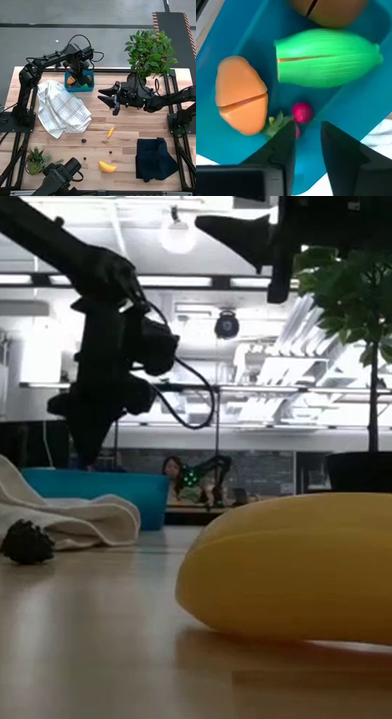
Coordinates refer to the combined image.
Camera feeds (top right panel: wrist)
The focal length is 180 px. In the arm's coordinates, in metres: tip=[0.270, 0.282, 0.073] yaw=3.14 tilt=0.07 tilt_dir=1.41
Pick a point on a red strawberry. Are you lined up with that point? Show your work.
Red strawberry: at (302, 111)
Going straight down, the gripper lands at: (305, 85)
Offset right in the picture: about -0.004 m
Offset up in the picture: about -0.024 m
Picture right, in the arm's axes = (cos(yaw), sin(yaw)) = (cos(3.14), sin(3.14)) = (-1.000, 0.002)
Picture up, in the arm's axes = (-sin(yaw), cos(yaw)) = (-0.002, -1.000)
Move = offset right * picture right + offset up * picture up = -0.004 * (-1.000, 0.002) + (-0.024) * (-0.002, -1.000) = (0.004, 0.024) m
Target = tip + move = (0.270, 0.282) + (0.004, 0.024) = (0.274, 0.306) m
Distance to move = sqrt(0.004^2 + 0.024^2) = 0.024 m
Lined up (within 0.02 m)? 0.024 >= 0.02, so no
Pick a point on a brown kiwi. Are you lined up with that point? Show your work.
Brown kiwi: at (326, 11)
Going straight down, the gripper lands at: (305, 85)
Offset right in the picture: about 0.011 m
Offset up in the picture: about 0.068 m
Picture right, in the arm's axes = (cos(yaw), sin(yaw)) = (cos(3.14), sin(3.14)) = (-1.000, 0.002)
Picture up, in the arm's axes = (-sin(yaw), cos(yaw)) = (-0.002, -1.000)
Move = offset right * picture right + offset up * picture up = 0.011 * (-1.000, 0.002) + 0.068 * (-0.002, -1.000) = (-0.011, -0.068) m
Target = tip + move = (0.270, 0.282) + (-0.011, -0.068) = (0.259, 0.214) m
Distance to move = sqrt((-0.011)^2 + (-0.068)^2) = 0.069 m
Lined up (within 0.02 m)? 0.069 >= 0.02, so no
